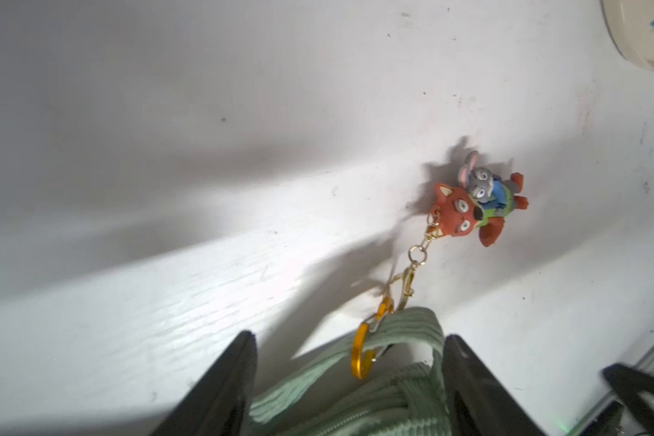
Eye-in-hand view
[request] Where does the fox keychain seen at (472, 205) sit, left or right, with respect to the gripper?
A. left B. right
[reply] B
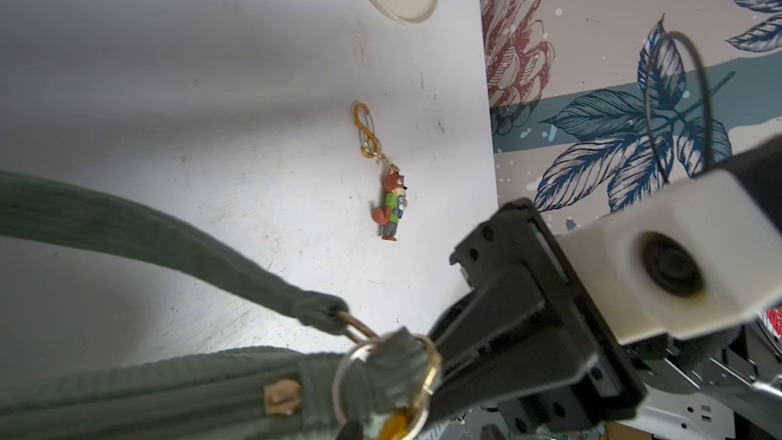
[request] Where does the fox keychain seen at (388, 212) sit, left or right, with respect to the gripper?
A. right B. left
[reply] B
